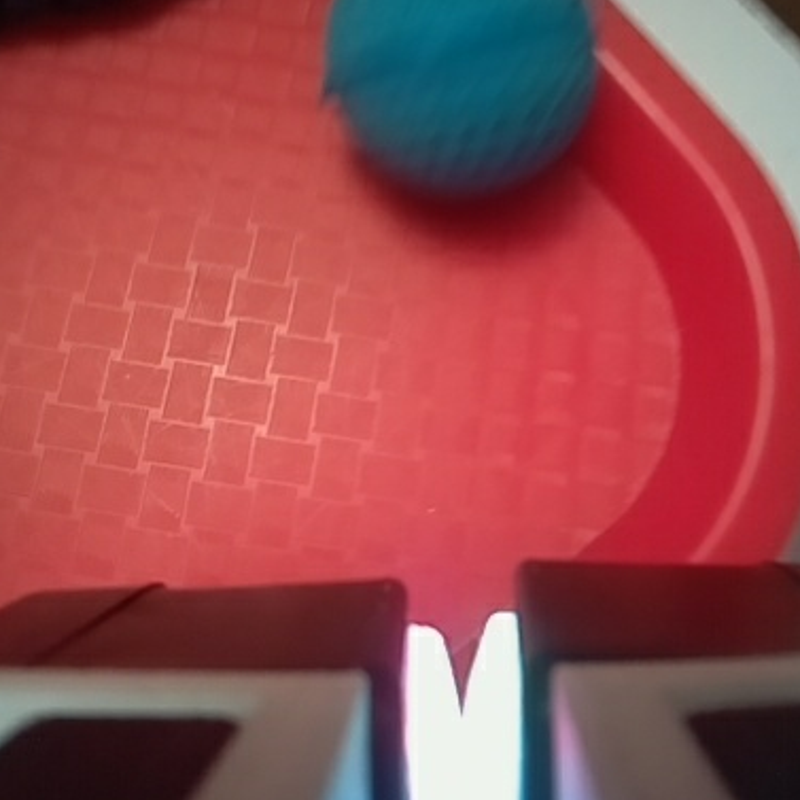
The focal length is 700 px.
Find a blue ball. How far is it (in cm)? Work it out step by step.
Location: (461, 35)
Endpoints: (327, 54), (593, 54)
Apparent span = 593 − 327 = 266 px
Physical span ≈ 3.9 cm
Distance from the camera = focal length × physical span / apparent span = 700 × 3.9 / 266 = 10.3 cm
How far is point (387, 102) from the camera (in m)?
0.098
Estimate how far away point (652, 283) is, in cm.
11.9
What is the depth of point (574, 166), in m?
0.123
